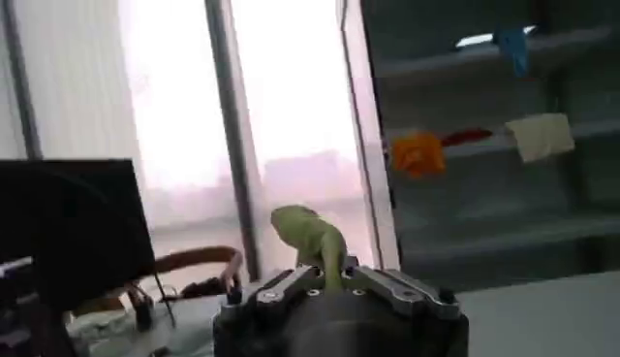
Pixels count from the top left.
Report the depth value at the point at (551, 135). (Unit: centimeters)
113.4 cm

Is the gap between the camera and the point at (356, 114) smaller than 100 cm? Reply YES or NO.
NO

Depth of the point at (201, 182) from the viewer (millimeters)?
1837 mm

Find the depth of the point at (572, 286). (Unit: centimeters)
58.3 cm

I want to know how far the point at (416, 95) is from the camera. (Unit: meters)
1.531 m

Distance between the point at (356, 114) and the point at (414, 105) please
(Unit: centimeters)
28.1 cm

